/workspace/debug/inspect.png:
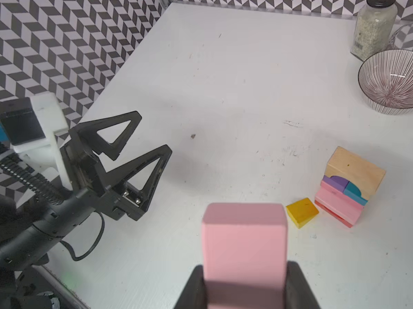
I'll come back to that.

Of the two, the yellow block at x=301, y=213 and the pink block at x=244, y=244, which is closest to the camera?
the pink block
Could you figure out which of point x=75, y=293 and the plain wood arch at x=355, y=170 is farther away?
point x=75, y=293
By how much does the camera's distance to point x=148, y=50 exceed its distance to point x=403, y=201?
approx. 37.0 cm
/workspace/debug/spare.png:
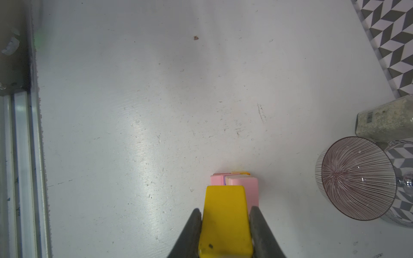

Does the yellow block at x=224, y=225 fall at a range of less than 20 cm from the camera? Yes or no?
yes
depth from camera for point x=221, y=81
approx. 29.7 cm
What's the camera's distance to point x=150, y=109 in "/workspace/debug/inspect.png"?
approx. 55.8 cm
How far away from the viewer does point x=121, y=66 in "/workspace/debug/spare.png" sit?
approx. 29.8 cm
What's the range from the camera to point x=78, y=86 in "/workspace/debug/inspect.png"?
approx. 68.4 cm
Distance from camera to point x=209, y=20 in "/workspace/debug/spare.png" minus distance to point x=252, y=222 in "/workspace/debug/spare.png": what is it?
approx. 24.2 cm
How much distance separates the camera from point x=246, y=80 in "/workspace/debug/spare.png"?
approx. 29.8 cm
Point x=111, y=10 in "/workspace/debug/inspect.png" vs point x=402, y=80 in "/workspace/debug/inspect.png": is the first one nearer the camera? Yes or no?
no
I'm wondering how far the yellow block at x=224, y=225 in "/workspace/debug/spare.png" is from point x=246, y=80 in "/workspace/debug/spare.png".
approx. 26.9 cm
